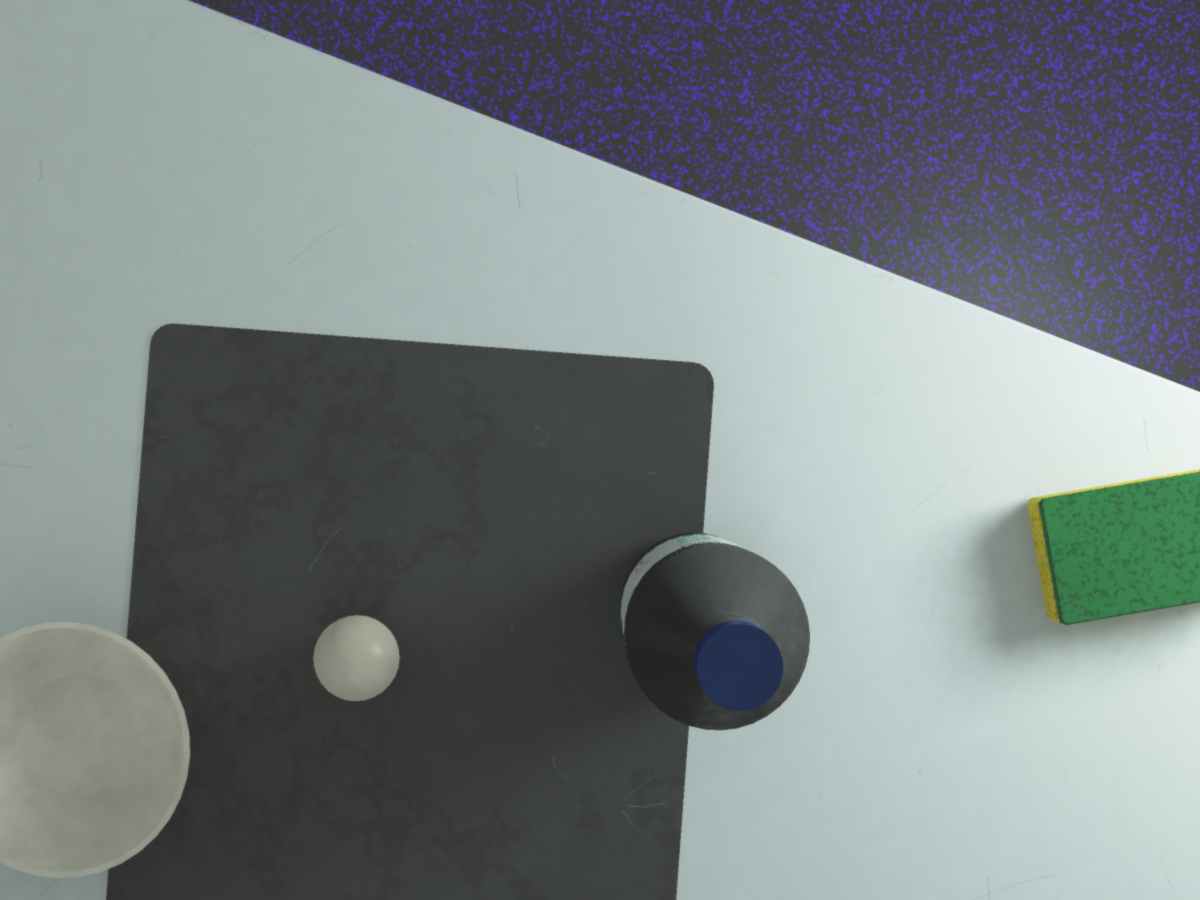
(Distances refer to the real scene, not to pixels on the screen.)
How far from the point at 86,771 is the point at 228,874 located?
0.090 meters

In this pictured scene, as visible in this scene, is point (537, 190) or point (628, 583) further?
point (537, 190)

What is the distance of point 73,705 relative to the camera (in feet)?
2.970

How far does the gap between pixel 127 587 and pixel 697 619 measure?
368 mm

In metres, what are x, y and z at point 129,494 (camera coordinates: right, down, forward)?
(-0.243, 0.023, 0.912)

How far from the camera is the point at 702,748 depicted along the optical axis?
2.985 ft

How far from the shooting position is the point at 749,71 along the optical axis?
1.679 m

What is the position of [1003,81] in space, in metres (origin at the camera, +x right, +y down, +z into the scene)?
(0.384, -0.351, 1.679)

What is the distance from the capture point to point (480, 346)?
91.3 centimetres

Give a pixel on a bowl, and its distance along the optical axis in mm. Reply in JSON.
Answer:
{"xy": [84, 749], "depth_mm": 905}

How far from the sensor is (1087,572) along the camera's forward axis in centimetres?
88.1

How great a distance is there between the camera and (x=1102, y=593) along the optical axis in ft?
2.890

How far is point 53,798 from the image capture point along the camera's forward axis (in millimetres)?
904

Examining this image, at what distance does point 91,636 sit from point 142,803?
0.090 meters

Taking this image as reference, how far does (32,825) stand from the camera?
35.16 inches

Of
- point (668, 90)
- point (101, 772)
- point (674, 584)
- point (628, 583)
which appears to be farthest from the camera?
point (668, 90)

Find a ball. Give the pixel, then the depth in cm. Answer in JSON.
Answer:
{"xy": [356, 658], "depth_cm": 86.7}

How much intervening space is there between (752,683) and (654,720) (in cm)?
30.7

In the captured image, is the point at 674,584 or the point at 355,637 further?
the point at 355,637
